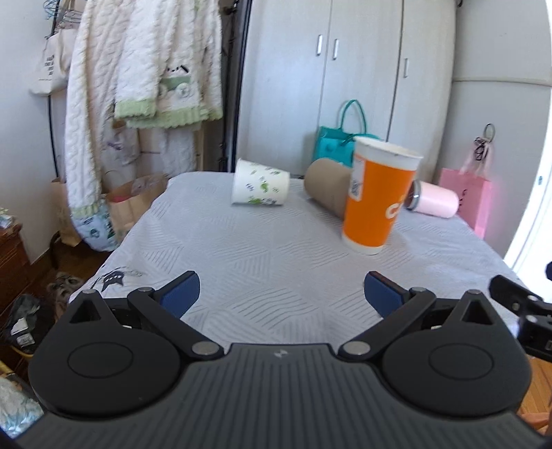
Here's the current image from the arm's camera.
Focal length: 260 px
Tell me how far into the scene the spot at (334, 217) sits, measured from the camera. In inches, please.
15.6 inches
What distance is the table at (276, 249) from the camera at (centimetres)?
30.0 centimetres
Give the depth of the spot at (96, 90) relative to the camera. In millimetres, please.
631 millimetres
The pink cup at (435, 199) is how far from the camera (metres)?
0.437 metres
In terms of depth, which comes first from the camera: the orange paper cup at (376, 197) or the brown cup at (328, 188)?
the orange paper cup
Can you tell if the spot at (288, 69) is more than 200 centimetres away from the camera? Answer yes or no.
no
